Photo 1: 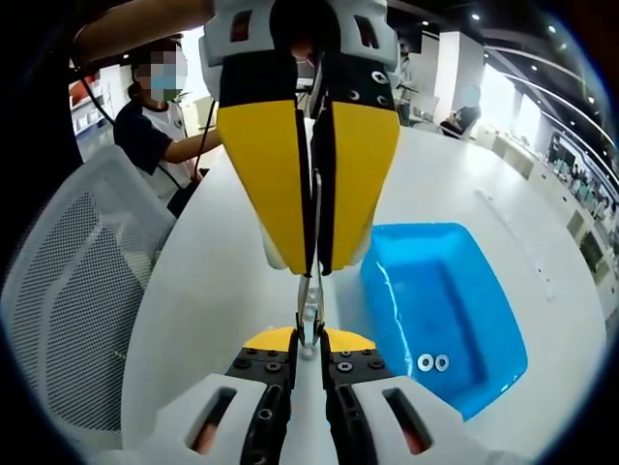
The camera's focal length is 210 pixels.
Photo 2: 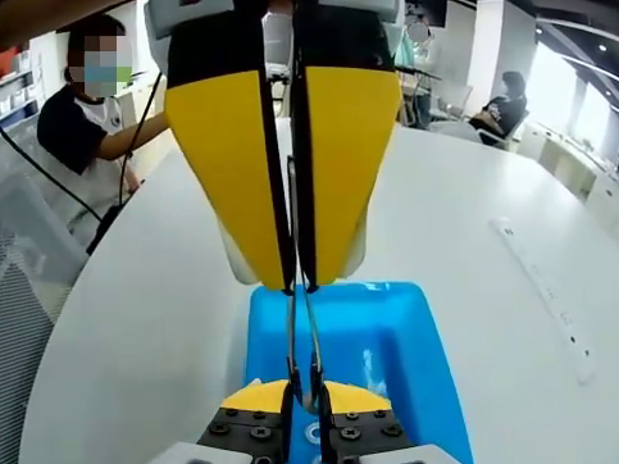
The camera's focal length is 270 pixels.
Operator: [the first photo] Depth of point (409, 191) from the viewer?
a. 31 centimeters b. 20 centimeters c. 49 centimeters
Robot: a.
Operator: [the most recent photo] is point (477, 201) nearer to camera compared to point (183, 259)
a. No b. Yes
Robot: a.
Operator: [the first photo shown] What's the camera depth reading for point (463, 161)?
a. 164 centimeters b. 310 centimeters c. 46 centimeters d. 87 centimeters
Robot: c.
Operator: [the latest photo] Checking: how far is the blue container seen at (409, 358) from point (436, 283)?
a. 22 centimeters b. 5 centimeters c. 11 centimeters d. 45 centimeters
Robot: c.
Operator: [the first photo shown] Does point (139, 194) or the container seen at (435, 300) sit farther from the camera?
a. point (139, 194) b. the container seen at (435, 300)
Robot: a.
